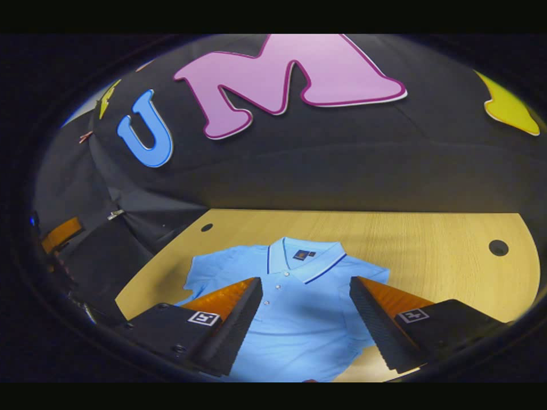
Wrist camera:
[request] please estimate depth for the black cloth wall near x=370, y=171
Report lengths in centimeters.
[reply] 32.1 centimeters.
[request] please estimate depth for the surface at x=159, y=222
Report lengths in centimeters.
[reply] 68.7 centimeters.
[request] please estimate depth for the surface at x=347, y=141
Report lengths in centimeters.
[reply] 28.9 centimeters.
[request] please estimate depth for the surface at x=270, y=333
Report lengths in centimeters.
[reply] 24.7 centimeters.
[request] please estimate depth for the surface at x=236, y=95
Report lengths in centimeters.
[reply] 27.4 centimeters.
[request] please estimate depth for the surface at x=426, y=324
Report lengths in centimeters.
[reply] 4.3 centimeters.
